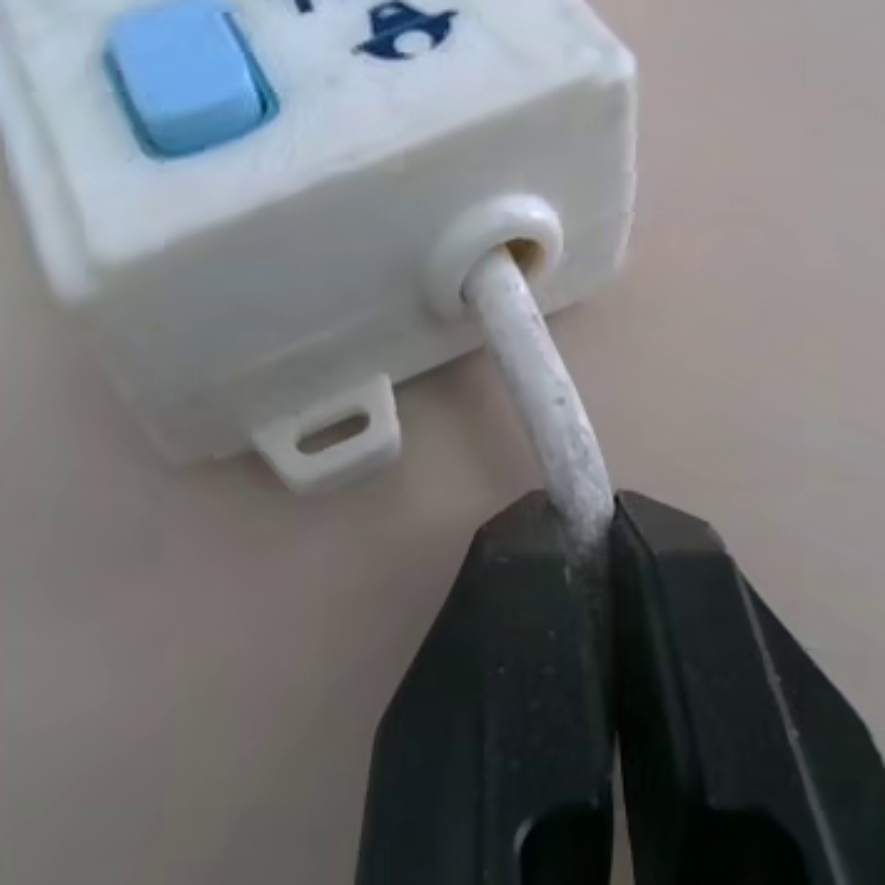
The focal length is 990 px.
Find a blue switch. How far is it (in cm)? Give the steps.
Position in the image: (193, 88)
Endpoints: (123, 103), (245, 46)
Span in the image = √((245 − 123)² + (103 − 46)²) = 135 px
Actual span ≈ 1.4 cm
Distance from the camera = focal length × actual span ÷ span in the image = 990 × 1.4 ÷ 135 = 10.3 cm
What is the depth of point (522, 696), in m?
0.066
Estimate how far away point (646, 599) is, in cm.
7.5
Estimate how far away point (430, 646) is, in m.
0.071
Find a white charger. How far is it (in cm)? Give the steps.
Position in the image: (292, 83)
Endpoints: (11, 172), (631, 172)
Span in the image = 631 − 11 = 620 px
Actual span ≈ 6.7 cm
Distance from the camera = focal length × actual span ÷ span in the image = 990 × 6.7 ÷ 620 = 10.7 cm
